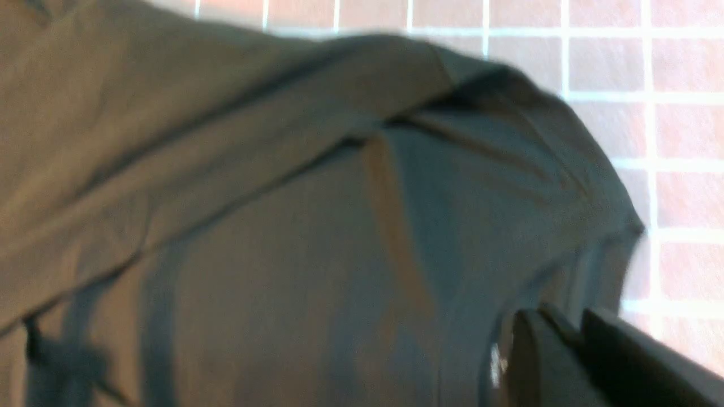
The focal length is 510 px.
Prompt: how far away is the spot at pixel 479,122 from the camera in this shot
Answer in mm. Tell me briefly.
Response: Approximately 307 mm.

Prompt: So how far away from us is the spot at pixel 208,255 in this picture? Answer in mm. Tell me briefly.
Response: Roughly 325 mm.

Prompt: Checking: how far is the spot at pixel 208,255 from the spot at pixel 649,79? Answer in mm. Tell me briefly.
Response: Close to 285 mm.

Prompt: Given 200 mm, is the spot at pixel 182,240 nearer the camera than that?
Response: No.

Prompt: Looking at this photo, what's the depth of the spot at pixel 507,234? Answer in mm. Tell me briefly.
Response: The spot at pixel 507,234 sits about 296 mm away.

